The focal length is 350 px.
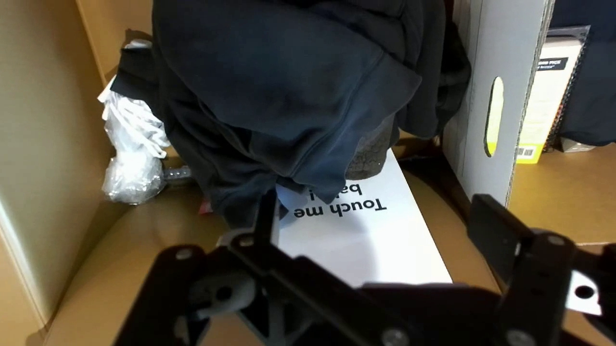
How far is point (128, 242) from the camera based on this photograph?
0.529 metres

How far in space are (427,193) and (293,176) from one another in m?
0.255

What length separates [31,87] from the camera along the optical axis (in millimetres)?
437

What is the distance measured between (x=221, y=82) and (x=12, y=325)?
1.309ft

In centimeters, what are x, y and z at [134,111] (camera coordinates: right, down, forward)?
(-26.1, -9.3, 52.3)

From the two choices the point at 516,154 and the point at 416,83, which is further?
the point at 416,83

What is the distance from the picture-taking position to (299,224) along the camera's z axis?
47.0 cm

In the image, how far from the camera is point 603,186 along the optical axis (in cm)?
54.2

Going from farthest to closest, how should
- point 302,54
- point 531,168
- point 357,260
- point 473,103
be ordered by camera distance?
point 531,168
point 473,103
point 357,260
point 302,54

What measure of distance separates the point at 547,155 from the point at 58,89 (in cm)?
77.6

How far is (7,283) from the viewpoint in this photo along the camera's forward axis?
415 mm

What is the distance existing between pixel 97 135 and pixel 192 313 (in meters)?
0.566

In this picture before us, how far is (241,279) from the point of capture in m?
0.112

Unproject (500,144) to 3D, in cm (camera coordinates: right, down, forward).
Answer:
(22.4, -3.4, 41.6)

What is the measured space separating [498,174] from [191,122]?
1.250 feet

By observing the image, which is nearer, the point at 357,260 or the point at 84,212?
the point at 357,260

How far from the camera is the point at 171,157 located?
62.4cm

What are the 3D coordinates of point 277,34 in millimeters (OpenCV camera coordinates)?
(-34, -147, 371)

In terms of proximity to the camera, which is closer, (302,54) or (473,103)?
(302,54)

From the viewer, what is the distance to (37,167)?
1.442 ft

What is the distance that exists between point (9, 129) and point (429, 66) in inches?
20.25

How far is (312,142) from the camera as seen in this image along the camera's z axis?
1.290ft

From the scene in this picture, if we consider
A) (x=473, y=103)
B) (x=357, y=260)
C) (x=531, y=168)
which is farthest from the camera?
(x=531, y=168)
